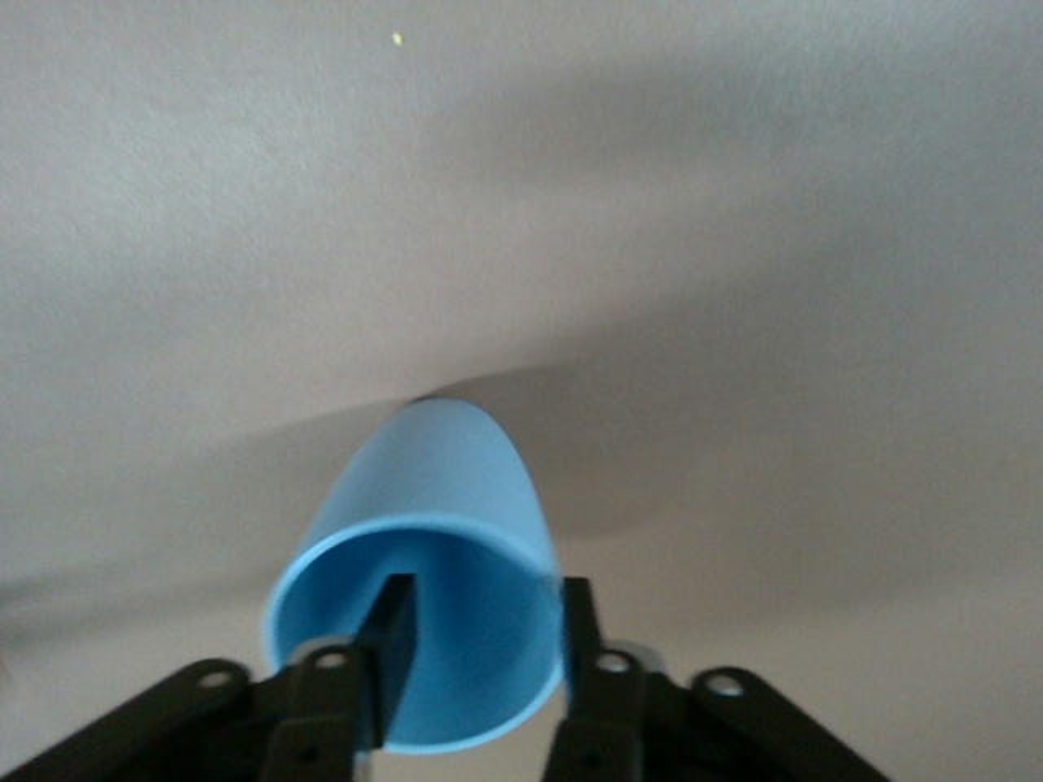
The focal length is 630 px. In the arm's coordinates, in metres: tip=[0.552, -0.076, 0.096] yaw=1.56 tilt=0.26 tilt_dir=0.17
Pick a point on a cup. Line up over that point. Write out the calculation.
Cup: at (435, 504)
Spot straight below the gripper: (489, 467)
Offset right in the image ≈ -0.011 m
Offset up in the image ≈ 0.039 m, after correcting for the viewing angle (in raw pixels, the point is below the landing spot)
Image right, in the arm's axes = (cos(yaw), sin(yaw)) = (cos(1.56), sin(1.56)) = (0.011, 1.000)
Image up, in the arm's axes = (-sin(yaw), cos(yaw)) = (-1.000, 0.011)
Move = offset right * image right + offset up * image up = -0.011 * (0.011, 1.000) + 0.039 * (-1.000, 0.011) = (-0.039, -0.011) m
Target = tip + move = (0.552, -0.076) + (-0.039, -0.011) = (0.513, -0.087) m
Distance to move = sqrt((-0.039)^2 + (-0.011)^2) = 0.041 m
Lined up before the move (within 0.02 m)? 0.041 >= 0.02, so no
